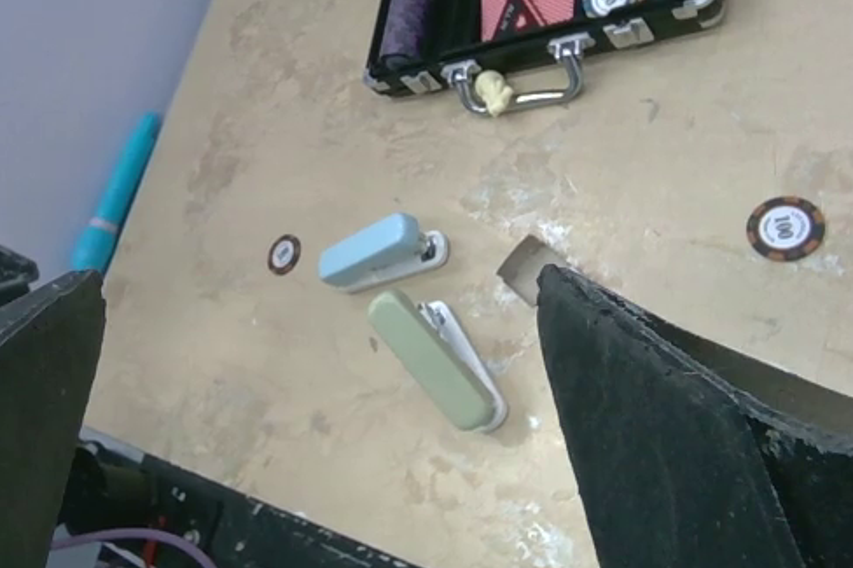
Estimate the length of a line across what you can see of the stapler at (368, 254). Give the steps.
True size ≈ 10.3 cm
Endpoints: (319, 269), (442, 233)
Size in pixels = √((442 - 319)² + (269 - 233)²) = 128 px
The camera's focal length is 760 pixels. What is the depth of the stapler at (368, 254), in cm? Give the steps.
Distance = focal length · true size / size in pixels = 760 · 10.3 / 128 = 61.2 cm
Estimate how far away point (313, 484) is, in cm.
58.6
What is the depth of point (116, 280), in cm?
90.2
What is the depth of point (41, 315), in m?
0.116
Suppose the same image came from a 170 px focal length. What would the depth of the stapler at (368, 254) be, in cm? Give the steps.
Distance = focal length · true size / size in pixels = 170 · 10.3 / 128 = 13.7 cm
